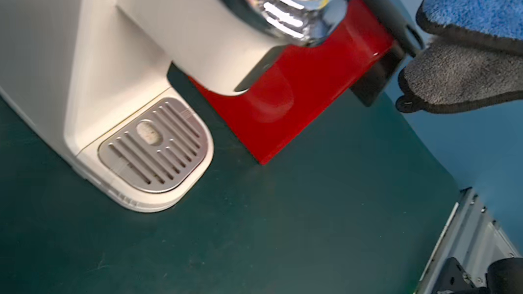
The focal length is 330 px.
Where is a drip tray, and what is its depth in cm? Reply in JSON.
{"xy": [156, 150], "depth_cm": 29.5}
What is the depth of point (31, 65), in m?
0.228
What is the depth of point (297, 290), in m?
0.332
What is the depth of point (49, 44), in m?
0.209
